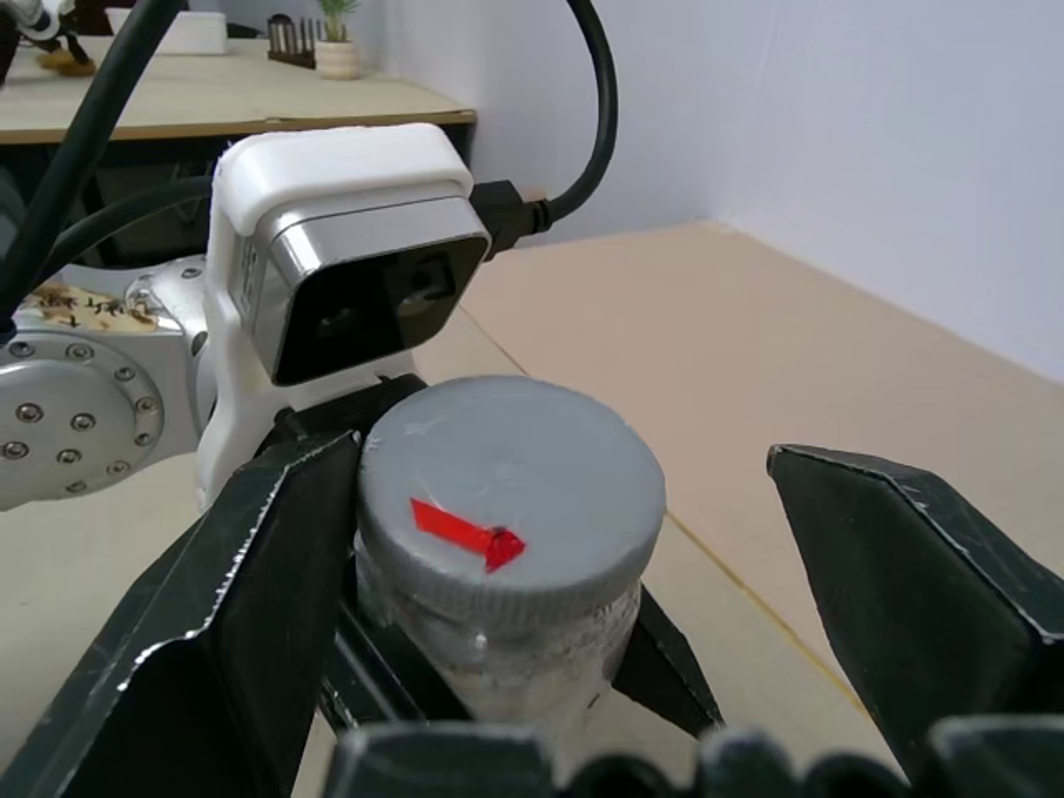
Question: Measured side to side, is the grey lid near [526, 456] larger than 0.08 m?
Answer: No

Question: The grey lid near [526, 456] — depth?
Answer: Approximately 10.4 cm.

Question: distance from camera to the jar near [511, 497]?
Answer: The depth is 9.6 cm.

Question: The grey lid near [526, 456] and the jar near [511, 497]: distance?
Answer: It comes to 1.0 cm.

